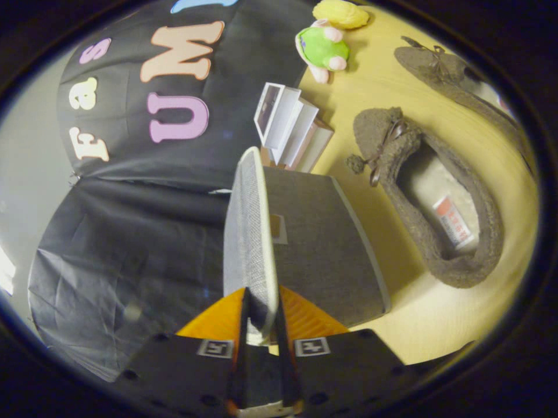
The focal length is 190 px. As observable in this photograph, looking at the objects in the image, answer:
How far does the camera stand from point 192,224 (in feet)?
2.891

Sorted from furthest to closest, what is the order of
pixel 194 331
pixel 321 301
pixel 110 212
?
pixel 110 212 > pixel 321 301 > pixel 194 331

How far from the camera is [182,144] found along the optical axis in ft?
2.666

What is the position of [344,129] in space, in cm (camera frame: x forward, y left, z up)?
(33.8, -13.4, 18.3)

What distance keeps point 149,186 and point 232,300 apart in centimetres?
109.9

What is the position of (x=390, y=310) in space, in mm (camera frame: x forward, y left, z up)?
(200, -165, -163)

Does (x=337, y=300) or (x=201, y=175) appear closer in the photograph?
(x=337, y=300)

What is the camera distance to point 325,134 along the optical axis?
35.9 cm

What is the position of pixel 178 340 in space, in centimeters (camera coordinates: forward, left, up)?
(5.5, 4.3, -6.6)

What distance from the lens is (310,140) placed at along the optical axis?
1.219ft

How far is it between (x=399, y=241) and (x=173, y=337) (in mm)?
267

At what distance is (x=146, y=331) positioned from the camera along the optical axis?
1.450 feet

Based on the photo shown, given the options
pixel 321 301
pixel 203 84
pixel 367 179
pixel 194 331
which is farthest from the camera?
pixel 203 84

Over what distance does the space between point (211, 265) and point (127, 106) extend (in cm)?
95.8

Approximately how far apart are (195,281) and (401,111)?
2.921 ft

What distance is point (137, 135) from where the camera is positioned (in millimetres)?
685

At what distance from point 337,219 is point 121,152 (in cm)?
110.5

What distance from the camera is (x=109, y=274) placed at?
53.2cm

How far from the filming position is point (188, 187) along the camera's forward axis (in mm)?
1015

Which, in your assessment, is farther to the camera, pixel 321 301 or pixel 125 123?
pixel 125 123

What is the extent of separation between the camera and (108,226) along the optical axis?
67.8 centimetres

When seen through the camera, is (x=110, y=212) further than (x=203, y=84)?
Yes

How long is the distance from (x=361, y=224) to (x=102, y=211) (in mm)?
1172
